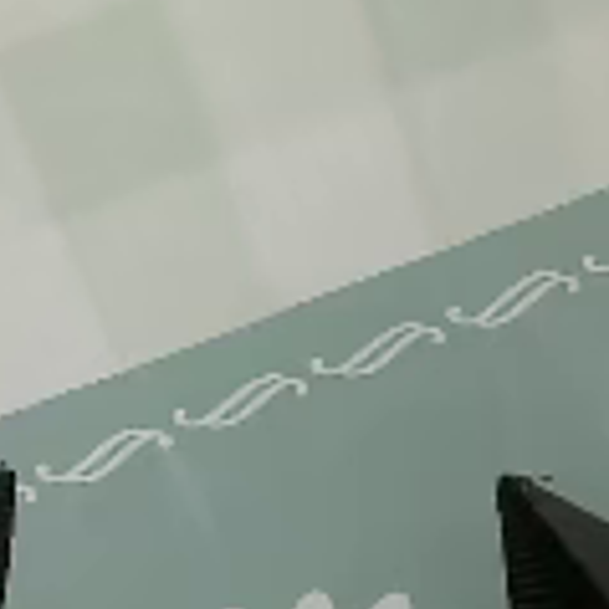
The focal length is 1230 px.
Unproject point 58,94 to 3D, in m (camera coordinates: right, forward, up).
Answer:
(-0.052, 0.262, 0.045)

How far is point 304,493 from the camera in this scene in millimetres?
304

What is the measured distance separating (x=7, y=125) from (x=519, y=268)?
0.12 meters

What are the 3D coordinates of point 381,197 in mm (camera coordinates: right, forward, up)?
(17, 281, 24)

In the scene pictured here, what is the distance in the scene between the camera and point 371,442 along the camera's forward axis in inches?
11.89

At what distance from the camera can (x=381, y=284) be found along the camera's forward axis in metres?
0.29

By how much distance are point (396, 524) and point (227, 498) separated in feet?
0.14

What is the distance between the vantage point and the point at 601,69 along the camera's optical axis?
28.0cm

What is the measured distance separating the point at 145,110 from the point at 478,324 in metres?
0.09

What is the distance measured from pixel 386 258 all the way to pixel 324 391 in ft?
0.12

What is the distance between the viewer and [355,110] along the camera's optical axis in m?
0.27

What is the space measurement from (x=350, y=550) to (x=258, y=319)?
2.66 inches

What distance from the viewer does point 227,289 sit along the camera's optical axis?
28.3 centimetres

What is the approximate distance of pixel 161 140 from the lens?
26.9cm

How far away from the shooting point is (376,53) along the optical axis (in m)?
0.27

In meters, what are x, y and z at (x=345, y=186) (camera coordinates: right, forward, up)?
(0.009, 0.279, 0.027)

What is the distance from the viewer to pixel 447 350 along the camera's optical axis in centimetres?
29.7

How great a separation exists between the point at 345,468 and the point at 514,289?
0.06 m
